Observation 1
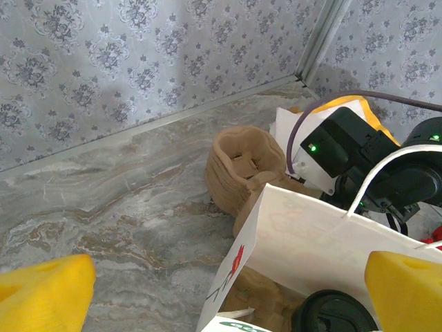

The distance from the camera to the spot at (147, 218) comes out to 0.470 metres.
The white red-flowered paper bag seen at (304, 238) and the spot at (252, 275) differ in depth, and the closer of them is the white red-flowered paper bag seen at (304, 238).
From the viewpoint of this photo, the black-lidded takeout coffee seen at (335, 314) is 0.294 metres away.
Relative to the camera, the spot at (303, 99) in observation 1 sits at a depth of 0.729 metres.
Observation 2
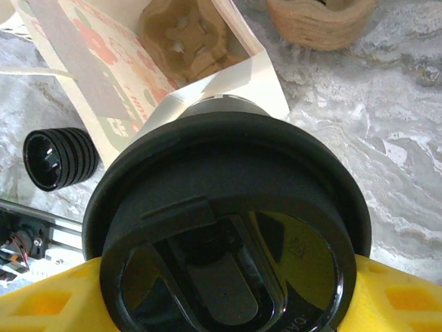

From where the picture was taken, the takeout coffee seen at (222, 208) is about 0.066 metres away.
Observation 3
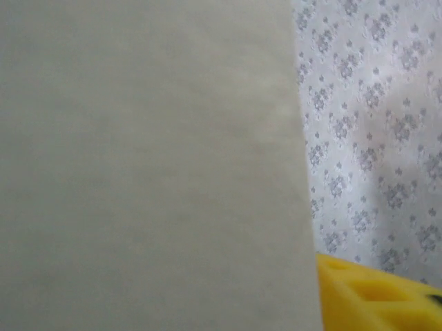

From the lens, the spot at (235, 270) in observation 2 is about 0.077 metres away.
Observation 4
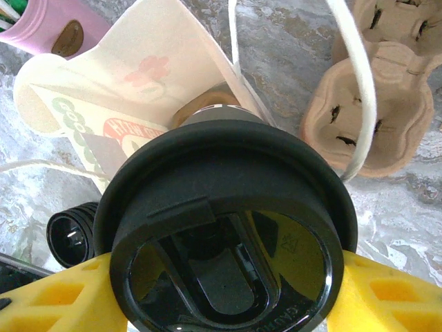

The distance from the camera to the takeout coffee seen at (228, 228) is 0.073 metres.
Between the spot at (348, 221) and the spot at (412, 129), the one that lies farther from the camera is the spot at (412, 129).
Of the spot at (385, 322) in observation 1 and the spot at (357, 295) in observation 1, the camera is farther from the spot at (357, 295) in observation 1.
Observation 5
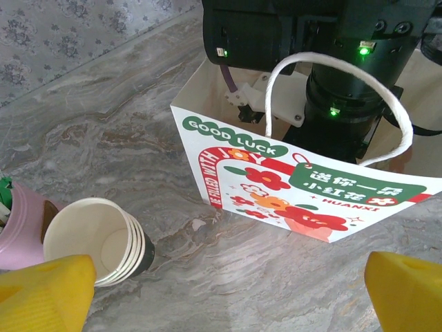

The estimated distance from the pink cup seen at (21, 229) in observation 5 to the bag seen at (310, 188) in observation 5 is 0.318 metres.
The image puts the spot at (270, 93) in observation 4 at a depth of 0.405 metres.
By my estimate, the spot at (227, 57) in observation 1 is 0.609 metres from the camera.
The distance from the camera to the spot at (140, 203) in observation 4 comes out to 0.075 metres.
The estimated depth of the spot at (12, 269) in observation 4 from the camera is 0.502 metres.
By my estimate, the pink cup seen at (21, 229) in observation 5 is 0.301 metres from the camera.
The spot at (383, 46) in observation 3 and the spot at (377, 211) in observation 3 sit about 0.324 metres from each other.
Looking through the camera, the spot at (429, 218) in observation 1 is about 0.566 metres away.
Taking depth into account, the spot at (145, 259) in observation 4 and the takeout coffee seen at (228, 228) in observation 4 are 0.025 metres apart.
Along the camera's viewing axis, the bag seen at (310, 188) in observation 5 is 0.260 metres out.
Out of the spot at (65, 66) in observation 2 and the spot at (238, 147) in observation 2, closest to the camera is the spot at (238, 147) in observation 2.
